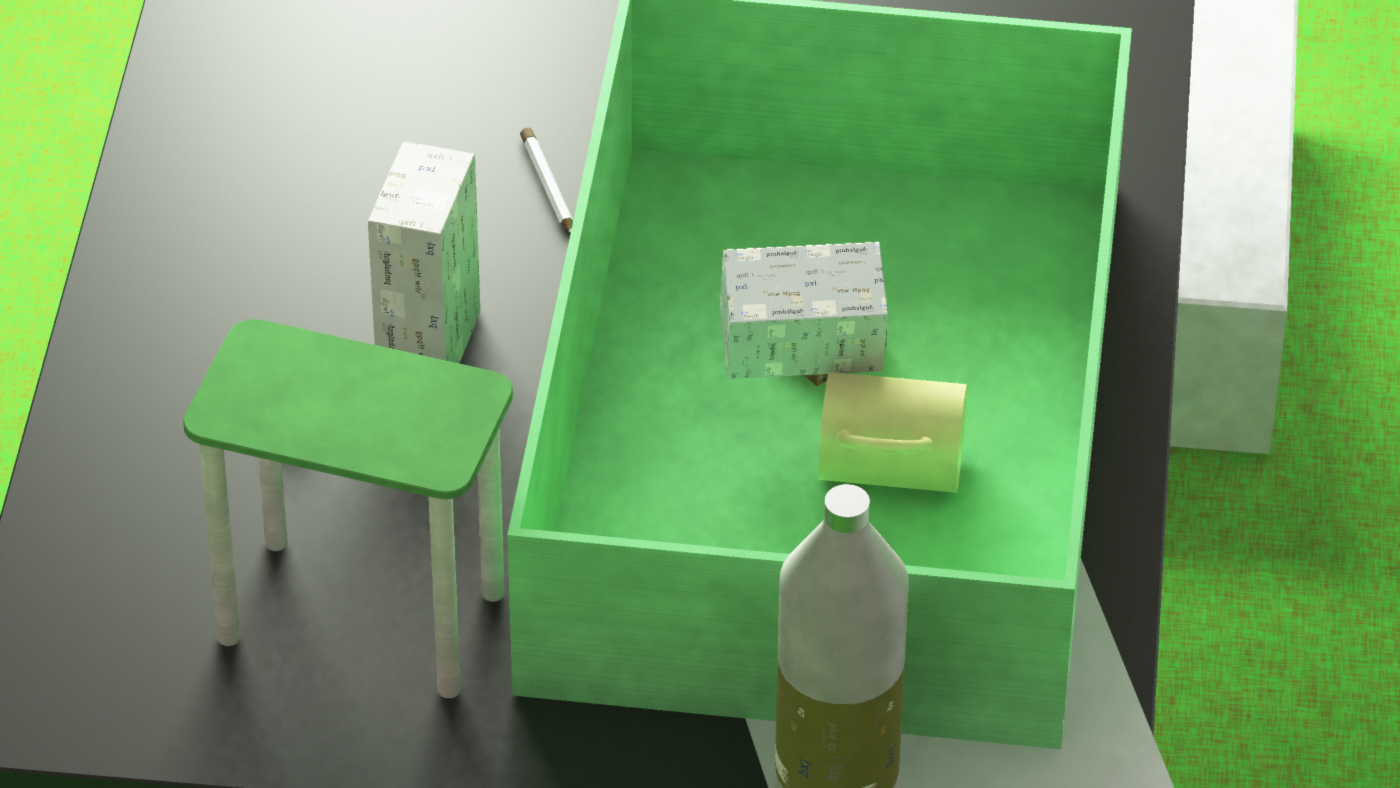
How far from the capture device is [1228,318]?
505.8cm

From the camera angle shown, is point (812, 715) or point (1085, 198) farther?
point (1085, 198)

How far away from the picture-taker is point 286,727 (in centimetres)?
369.7

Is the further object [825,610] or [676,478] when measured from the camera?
[676,478]

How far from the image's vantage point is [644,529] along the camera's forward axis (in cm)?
383.3

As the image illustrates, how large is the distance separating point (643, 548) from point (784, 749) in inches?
6.78

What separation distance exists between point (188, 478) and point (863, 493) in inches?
26.11

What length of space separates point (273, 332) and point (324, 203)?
0.434 m

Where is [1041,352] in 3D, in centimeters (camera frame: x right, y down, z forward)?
(26.5, -3.2, 396.9)

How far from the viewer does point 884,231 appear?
4065 mm

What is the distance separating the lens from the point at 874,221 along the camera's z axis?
4.073m

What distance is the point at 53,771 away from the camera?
366.6 cm

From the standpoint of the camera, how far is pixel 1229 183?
5167mm

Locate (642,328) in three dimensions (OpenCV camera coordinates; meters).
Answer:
(-0.045, -0.051, 3.985)

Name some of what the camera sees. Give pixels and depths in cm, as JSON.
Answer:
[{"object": "pencil", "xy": [547, 178], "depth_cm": 409.6}]

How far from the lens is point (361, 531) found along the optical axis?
12.580 feet

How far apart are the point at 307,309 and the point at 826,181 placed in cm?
43.4

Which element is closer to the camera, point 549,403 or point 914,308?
point 549,403
